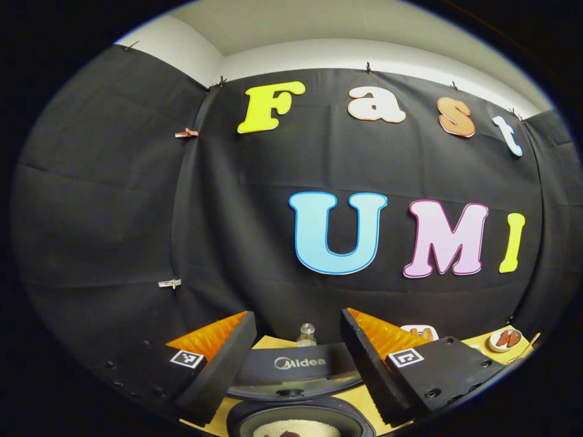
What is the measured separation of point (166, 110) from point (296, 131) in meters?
0.582

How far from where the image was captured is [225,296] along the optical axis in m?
0.660

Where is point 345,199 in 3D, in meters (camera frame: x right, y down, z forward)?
(0.175, -0.069, 0.614)

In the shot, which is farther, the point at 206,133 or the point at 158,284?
the point at 206,133

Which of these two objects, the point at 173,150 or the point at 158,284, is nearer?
the point at 158,284

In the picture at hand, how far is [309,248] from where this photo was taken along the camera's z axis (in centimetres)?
61.8

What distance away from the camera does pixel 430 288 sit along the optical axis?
0.499 m

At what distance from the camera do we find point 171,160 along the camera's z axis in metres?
0.667

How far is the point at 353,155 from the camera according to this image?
24.29 inches

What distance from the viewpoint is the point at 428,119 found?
531 millimetres

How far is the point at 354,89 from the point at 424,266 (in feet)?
2.723

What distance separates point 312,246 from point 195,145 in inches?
28.19

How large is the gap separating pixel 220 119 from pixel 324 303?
980mm

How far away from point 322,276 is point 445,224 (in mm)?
474

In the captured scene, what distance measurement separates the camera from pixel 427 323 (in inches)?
18.53

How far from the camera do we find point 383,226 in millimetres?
574

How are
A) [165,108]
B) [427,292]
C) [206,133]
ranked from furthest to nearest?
[206,133], [165,108], [427,292]

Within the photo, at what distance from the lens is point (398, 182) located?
0.572 m

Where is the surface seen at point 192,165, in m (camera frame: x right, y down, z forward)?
(-0.432, -0.260, 0.741)

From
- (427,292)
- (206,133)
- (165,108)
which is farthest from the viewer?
(206,133)

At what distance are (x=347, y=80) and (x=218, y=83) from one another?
0.691 meters

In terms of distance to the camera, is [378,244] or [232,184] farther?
[232,184]

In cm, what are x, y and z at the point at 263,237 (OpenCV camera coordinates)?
(-9.6, 7.3, 66.5)
